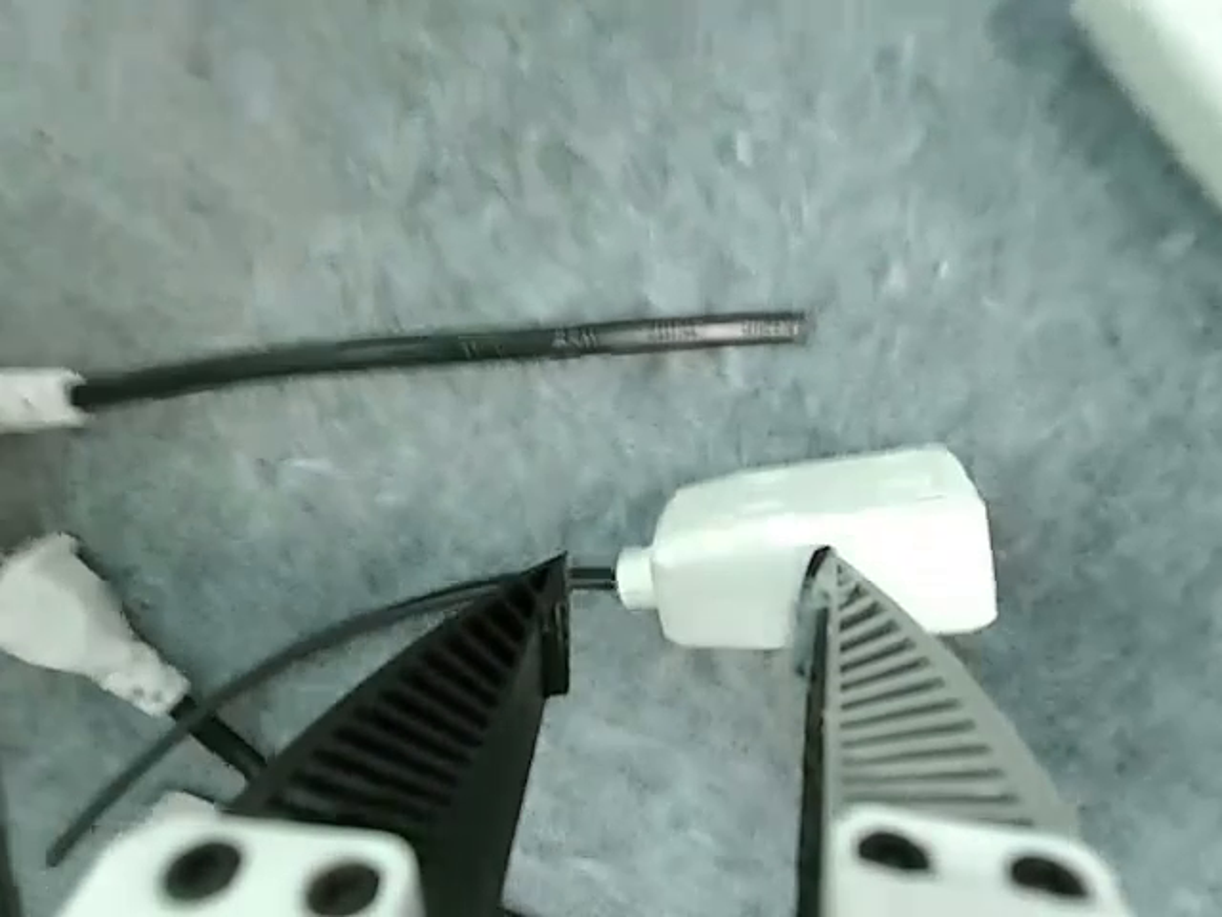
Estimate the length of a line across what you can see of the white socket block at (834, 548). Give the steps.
Real size ≈ 5.9 cm
Opposite edges: (618, 568), (987, 535)
Size in the image = √((987 - 618)² + (568 - 535)²) = 370 px
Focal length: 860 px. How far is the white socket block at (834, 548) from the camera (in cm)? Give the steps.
Depth = focal length × real size / size in the image = 860 × 5.9 / 370 = 13.7 cm
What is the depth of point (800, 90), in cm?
13.4
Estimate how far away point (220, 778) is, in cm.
17.8
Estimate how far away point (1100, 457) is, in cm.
14.6
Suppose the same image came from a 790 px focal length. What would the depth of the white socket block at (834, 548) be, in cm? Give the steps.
Depth = focal length × real size / size in the image = 790 × 5.9 / 370 = 12.6 cm
